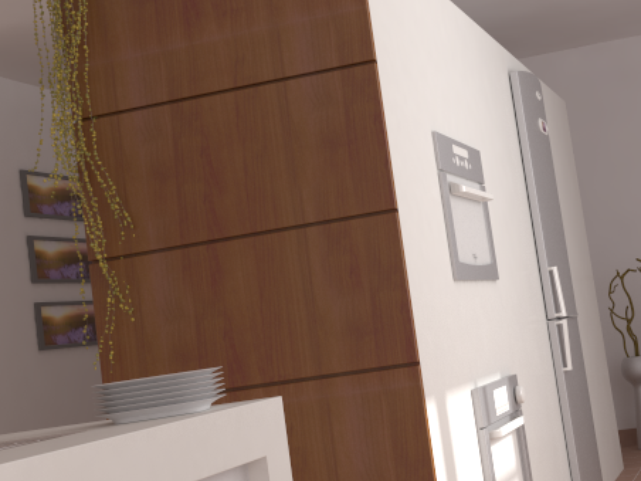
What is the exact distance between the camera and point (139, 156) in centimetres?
353

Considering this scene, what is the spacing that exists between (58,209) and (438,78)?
358cm

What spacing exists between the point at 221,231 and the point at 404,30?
0.81 metres

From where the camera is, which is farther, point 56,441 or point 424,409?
point 424,409

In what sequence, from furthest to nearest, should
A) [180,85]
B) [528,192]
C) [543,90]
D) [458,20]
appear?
[543,90]
[528,192]
[458,20]
[180,85]

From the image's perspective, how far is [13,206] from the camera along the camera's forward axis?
666 centimetres

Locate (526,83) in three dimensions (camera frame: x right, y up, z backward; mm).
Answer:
(879, 671, -5288)

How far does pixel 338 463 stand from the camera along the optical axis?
10.9 feet

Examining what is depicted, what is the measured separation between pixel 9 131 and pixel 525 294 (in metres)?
3.18

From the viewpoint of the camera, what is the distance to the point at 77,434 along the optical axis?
2.08 m

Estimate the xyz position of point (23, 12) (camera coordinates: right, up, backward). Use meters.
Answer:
(-1.29, 1.00, -5.60)

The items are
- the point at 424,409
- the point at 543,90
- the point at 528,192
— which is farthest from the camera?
the point at 543,90

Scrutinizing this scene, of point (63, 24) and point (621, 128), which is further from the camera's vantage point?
point (621, 128)

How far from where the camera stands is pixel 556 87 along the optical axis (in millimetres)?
7855

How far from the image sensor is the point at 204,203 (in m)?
3.46

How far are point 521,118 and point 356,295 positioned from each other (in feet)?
6.98

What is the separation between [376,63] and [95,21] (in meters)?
0.84

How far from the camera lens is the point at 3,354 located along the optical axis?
639 cm

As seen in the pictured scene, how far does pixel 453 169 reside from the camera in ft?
12.9

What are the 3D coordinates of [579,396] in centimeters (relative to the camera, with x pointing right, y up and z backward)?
(108, -65, -524)

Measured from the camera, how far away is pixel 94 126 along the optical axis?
358cm

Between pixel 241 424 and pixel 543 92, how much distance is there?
4.17 meters

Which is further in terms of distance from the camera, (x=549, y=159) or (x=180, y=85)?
(x=549, y=159)
